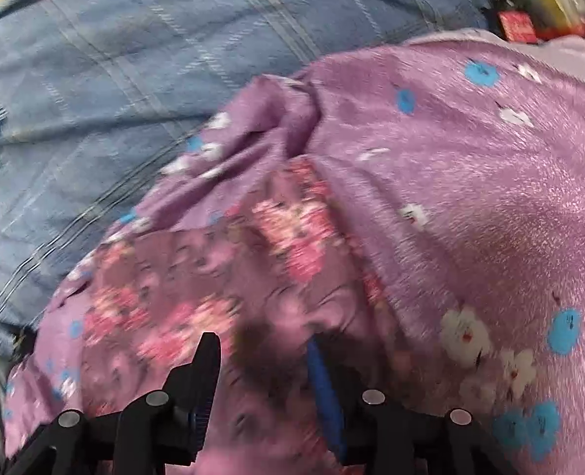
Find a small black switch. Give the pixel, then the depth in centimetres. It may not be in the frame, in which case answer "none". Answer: none
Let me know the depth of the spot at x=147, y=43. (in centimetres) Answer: 24.7 centimetres
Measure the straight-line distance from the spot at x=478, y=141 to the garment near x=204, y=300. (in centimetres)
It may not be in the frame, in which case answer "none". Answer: 19.2 centimetres
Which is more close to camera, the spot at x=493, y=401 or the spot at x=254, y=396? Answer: the spot at x=493, y=401
